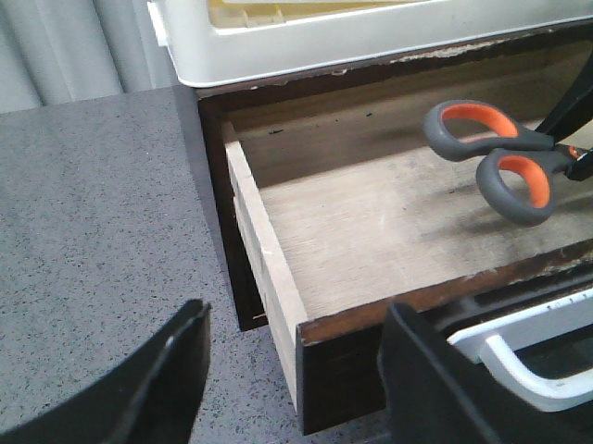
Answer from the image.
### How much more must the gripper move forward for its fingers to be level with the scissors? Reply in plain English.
14.9 cm in the pointing direction.

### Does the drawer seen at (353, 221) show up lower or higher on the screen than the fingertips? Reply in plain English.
The drawer seen at (353, 221) is higher in the image.

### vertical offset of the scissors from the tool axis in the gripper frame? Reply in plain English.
Nudge it 0.9 cm up.

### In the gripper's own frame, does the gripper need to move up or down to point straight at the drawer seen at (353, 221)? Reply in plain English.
You'd move down.

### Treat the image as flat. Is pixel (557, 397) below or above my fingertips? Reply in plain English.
In the image, pixel (557, 397) is below the fingertips.

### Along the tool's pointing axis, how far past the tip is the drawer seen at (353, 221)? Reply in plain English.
Around 18.2 cm to go.

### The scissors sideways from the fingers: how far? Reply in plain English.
Estimate: 13.2 cm right.

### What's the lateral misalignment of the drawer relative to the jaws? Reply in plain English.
I'd say 4.0 cm right.

